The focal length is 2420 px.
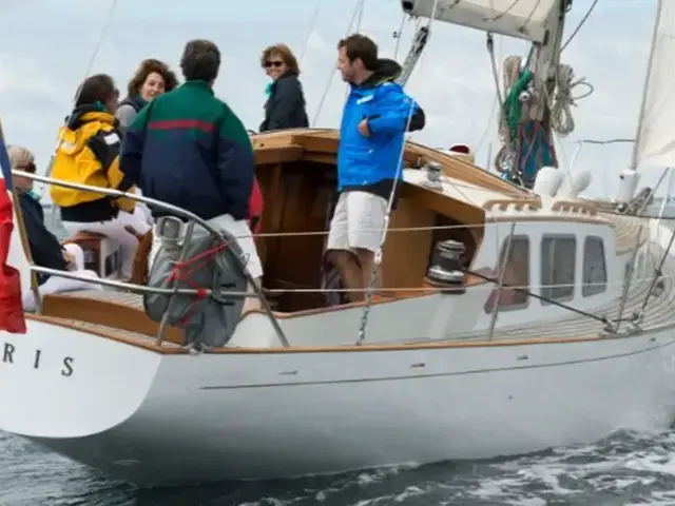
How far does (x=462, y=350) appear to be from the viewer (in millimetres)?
11820

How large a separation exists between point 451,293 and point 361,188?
72cm

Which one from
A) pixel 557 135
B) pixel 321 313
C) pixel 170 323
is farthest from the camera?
pixel 557 135

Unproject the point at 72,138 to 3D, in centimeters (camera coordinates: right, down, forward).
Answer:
(-145, -63, 1326)

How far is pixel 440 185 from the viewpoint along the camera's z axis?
13586 mm

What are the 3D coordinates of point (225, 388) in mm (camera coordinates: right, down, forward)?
(-475, 573, 10227)

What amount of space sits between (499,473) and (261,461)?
186 centimetres

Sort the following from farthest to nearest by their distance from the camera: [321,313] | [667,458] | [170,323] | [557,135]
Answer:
1. [557,135]
2. [667,458]
3. [321,313]
4. [170,323]

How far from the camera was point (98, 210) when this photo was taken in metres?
13.6

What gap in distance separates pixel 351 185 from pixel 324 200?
219 cm

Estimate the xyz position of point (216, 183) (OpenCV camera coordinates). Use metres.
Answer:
(-0.53, -0.30, 10.68)

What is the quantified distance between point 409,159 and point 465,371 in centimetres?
316

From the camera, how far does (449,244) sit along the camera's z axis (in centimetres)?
1234

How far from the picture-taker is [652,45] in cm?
1644

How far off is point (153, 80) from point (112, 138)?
1.59m

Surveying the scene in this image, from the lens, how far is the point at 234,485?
37.3 ft

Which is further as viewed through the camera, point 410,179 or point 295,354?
point 410,179

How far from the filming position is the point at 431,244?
1365 centimetres

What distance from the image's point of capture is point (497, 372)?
12203 mm

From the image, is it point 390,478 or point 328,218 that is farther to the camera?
point 328,218

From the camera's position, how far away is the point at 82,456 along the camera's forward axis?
1073cm

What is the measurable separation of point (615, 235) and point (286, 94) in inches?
91.4

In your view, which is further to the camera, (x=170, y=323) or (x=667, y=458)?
(x=667, y=458)
